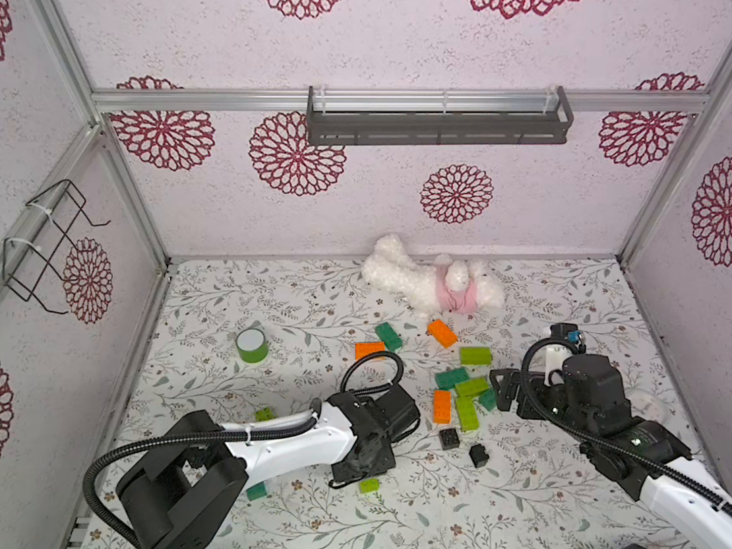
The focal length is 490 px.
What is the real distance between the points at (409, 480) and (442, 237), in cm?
61.6
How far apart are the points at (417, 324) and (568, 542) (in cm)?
50.9
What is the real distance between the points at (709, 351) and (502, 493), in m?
0.536
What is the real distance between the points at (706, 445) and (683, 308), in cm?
29.3
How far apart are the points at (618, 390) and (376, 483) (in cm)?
46.2
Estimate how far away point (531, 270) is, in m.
1.215
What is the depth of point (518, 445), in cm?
92.7
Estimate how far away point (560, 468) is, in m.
0.901
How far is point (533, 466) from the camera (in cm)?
90.2
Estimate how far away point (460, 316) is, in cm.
112.4
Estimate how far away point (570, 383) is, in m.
0.615
